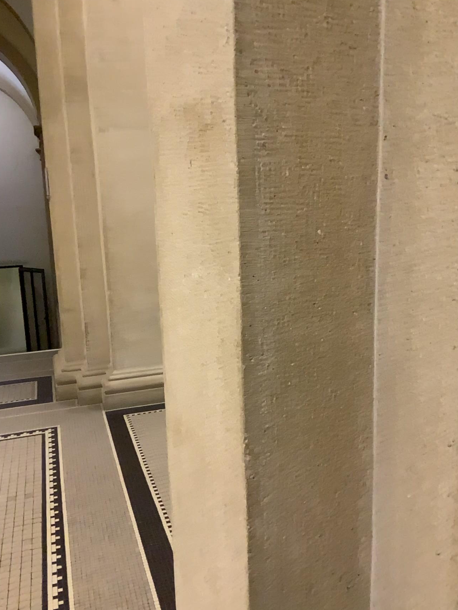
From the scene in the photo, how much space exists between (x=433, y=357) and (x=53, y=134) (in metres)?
4.03

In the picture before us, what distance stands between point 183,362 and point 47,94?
3696 mm

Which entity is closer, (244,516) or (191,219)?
(244,516)

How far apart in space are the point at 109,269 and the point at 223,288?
3.64 meters

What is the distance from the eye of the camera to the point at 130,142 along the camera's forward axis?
13.3 feet

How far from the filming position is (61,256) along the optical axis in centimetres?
431

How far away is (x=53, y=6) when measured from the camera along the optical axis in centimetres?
393

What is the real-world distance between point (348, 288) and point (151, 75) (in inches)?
22.0

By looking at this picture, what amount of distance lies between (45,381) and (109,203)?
5.89 ft

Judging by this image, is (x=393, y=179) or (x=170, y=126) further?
(x=170, y=126)

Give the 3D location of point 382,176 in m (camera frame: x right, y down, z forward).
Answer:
(0.19, -0.16, 0.68)

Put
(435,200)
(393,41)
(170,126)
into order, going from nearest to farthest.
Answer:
1. (435,200)
2. (393,41)
3. (170,126)

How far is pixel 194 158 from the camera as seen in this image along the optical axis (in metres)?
0.80

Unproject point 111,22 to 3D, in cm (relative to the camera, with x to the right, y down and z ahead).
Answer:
(-81, -195, 387)

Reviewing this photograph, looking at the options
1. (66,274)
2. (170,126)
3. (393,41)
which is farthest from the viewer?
(66,274)

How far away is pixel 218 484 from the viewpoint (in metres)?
0.84

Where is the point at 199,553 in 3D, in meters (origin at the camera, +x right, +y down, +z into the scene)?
(-0.05, 0.44, 1.01)

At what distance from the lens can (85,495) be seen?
3044 millimetres

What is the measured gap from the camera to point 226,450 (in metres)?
0.78

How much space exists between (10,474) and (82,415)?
917 mm

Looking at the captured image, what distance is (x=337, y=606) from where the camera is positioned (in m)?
0.81

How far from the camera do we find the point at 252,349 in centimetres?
69

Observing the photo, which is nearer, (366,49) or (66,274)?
(366,49)
